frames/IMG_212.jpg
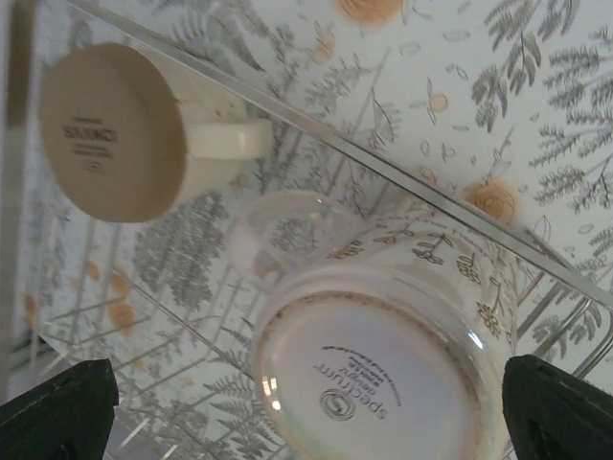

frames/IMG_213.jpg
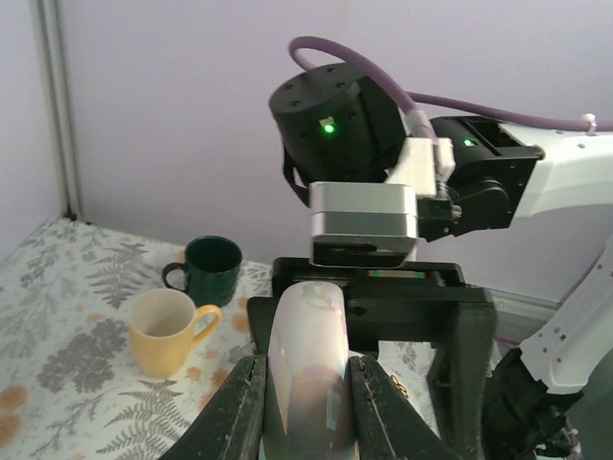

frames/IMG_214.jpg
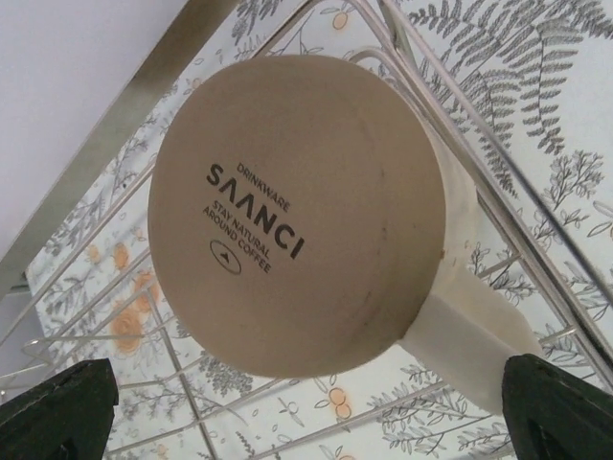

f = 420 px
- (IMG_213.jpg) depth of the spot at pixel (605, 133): 30 cm.
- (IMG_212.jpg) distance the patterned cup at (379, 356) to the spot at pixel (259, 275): 6 cm.
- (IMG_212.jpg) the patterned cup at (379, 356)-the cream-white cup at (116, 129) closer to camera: The patterned cup.
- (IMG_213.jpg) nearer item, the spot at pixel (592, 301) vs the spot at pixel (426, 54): The spot at pixel (592, 301).
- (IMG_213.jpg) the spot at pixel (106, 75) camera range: 65 cm.
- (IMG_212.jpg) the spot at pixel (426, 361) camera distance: 12 cm.
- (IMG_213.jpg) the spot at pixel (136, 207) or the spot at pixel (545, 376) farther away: The spot at pixel (136, 207).
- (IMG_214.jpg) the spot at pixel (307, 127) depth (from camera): 10 cm.
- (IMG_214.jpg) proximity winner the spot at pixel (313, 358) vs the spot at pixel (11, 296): The spot at pixel (313, 358).
